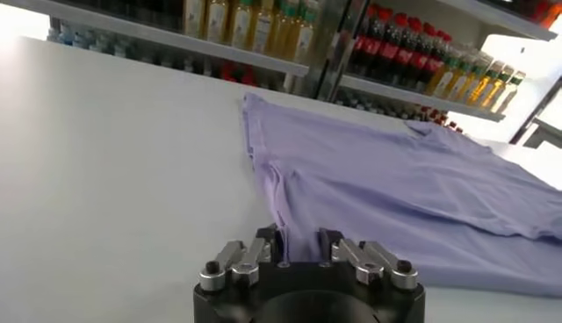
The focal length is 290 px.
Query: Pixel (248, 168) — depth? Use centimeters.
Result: The camera is 30.0 centimeters from pixel (248, 168).
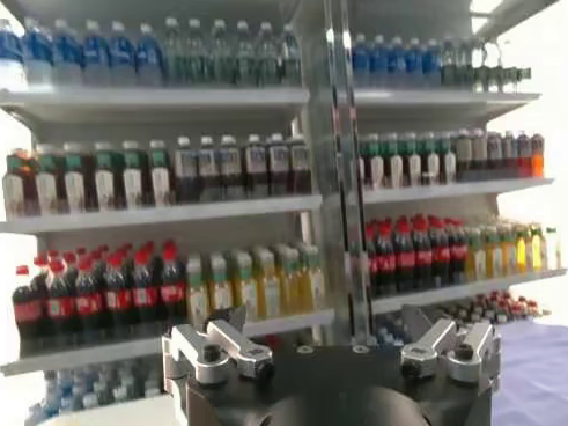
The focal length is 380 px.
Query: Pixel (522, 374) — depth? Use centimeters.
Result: The camera is 45.4 centimeters from pixel (522, 374).
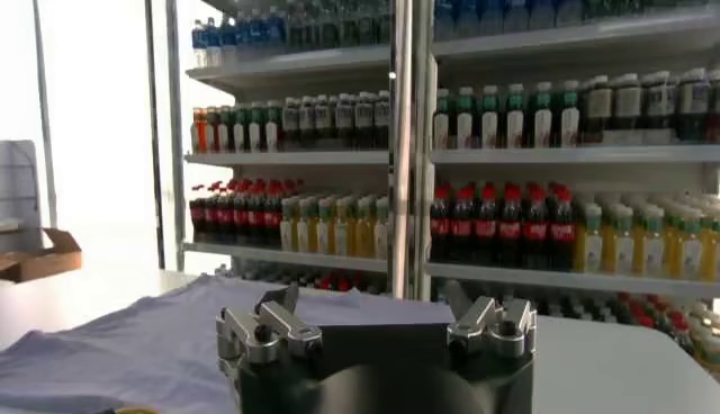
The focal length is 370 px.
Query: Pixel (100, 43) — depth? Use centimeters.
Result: The camera is 218.1 centimeters from pixel (100, 43).
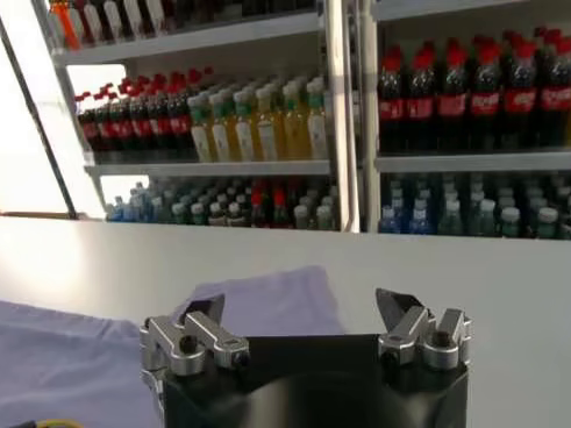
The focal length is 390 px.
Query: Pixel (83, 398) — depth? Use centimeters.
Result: The camera is 32.8 centimeters from pixel (83, 398).
